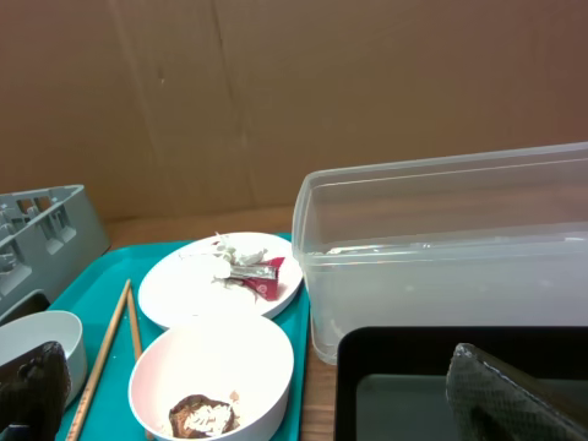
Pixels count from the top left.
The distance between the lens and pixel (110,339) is 38 cm.
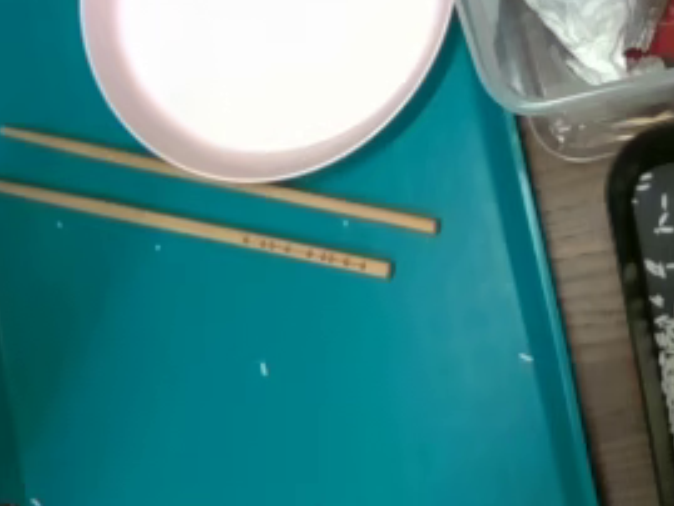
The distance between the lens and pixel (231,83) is 40 cm.
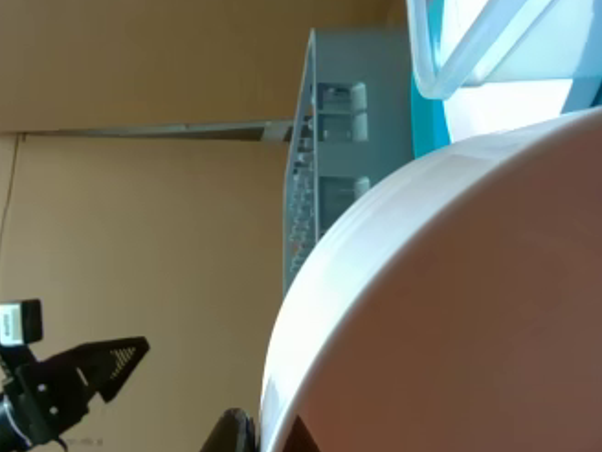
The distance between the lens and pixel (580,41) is 17 cm.
